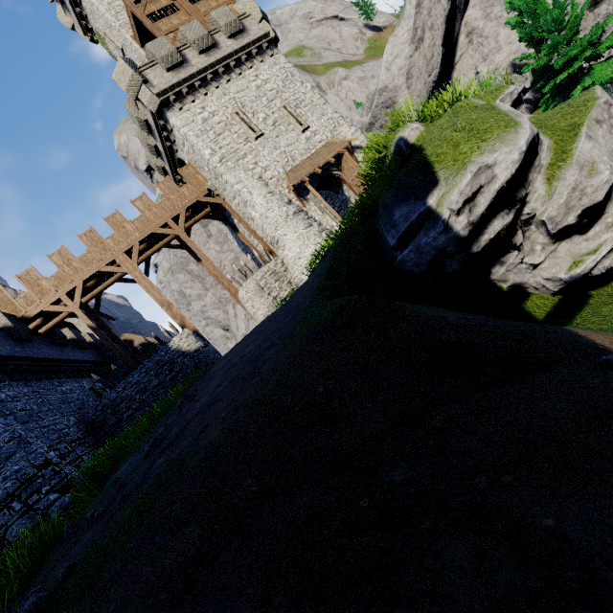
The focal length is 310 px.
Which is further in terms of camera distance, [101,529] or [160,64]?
[160,64]

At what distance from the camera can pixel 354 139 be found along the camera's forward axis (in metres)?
20.9

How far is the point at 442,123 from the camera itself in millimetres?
7164

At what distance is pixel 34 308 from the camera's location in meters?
18.4

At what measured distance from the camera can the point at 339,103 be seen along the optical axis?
1818 inches

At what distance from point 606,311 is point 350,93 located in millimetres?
50868

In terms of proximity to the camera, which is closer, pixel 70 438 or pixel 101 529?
pixel 101 529

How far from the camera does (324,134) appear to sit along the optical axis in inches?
849

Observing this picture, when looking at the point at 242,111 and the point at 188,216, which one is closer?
the point at 242,111

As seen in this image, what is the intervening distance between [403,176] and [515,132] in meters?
1.93

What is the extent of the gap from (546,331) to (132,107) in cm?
2641

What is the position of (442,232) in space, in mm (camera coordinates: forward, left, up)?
(5734, -2554, 1389)

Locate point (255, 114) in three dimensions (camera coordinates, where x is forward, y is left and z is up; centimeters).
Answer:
(2069, 346, 1296)

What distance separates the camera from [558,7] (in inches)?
727

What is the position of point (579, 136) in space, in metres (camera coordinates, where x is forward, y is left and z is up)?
(5.43, -4.85, 3.01)

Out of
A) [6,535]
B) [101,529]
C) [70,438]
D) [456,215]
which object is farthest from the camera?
[70,438]

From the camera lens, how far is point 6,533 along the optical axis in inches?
349

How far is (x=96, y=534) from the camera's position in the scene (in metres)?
4.41

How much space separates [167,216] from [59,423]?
44.9 ft

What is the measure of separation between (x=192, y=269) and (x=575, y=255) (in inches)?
2259

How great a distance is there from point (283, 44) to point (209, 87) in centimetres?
5345

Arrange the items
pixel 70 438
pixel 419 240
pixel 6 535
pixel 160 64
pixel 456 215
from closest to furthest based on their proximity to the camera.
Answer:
pixel 456 215
pixel 419 240
pixel 6 535
pixel 70 438
pixel 160 64

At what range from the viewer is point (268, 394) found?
171 inches
